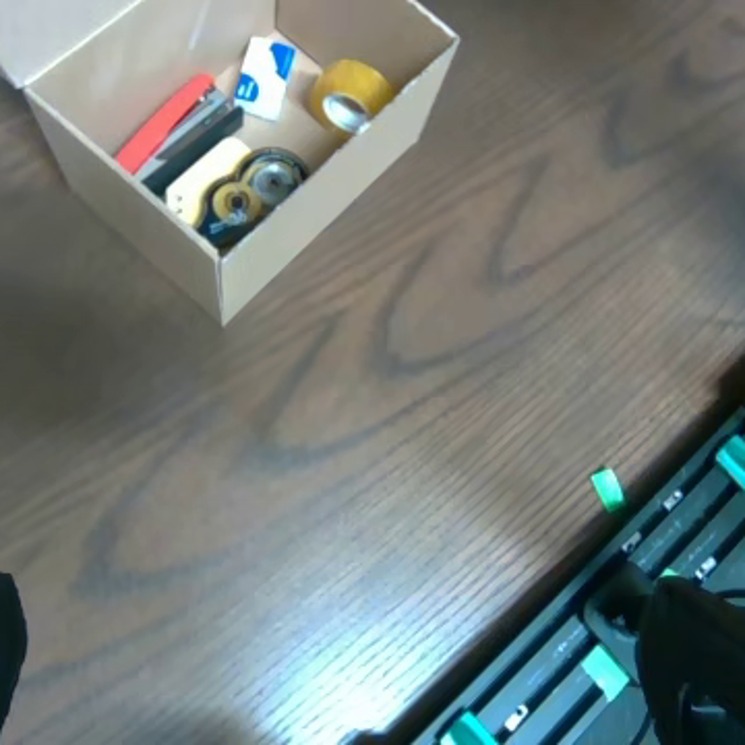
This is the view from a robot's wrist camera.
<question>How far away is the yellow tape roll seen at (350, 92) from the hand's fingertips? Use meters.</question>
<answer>The yellow tape roll seen at (350, 92) is 0.378 m away.</answer>
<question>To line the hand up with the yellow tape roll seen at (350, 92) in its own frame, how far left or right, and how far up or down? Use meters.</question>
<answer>To line the gripper up with the yellow tape roll seen at (350, 92) in its own frame, it should move 0.015 m right and 0.046 m up.</answer>
